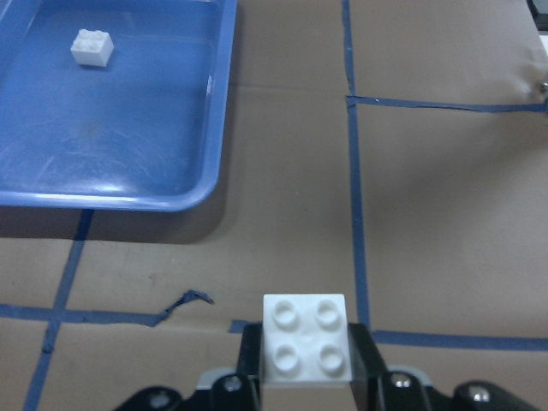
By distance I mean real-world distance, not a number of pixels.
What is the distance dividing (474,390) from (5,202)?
0.35m

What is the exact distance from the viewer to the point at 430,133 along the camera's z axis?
403mm

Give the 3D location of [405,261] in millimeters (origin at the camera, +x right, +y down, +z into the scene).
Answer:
(109, 47, 335)

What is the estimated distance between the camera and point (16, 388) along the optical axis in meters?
0.28

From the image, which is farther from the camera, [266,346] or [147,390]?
[266,346]

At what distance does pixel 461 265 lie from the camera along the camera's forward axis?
335 millimetres

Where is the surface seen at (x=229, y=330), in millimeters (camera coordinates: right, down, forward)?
(-35, 96, 305)

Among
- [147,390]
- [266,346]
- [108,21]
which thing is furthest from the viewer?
[108,21]

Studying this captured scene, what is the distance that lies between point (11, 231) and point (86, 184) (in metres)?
0.07

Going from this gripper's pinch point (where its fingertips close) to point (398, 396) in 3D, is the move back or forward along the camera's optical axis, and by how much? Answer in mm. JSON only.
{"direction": "back", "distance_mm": 55}

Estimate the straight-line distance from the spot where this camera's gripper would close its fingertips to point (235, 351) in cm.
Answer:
15.3

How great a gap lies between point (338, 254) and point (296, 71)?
21.9cm

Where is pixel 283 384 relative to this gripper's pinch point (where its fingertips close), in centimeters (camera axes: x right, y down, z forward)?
(-0.9, 0.7, -1.7)

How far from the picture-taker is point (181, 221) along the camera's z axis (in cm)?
34.7

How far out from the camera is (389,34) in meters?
0.47

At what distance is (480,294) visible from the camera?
1.060ft

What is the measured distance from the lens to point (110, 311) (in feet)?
1.01

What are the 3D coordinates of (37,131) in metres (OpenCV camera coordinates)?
(-0.234, -0.073, 0.390)

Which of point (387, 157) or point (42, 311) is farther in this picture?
point (387, 157)

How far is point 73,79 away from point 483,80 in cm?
44.7

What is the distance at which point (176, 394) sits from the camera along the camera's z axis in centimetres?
10.8

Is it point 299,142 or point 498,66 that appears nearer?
point 299,142

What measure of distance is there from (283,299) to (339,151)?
25.9 cm

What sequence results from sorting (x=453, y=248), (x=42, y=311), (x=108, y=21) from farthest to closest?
(x=108, y=21), (x=453, y=248), (x=42, y=311)

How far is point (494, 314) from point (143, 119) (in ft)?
1.19

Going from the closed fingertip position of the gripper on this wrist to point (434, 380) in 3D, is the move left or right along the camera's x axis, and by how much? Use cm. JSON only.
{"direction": "right", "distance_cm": 10.5}

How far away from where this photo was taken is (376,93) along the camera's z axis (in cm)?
42.9
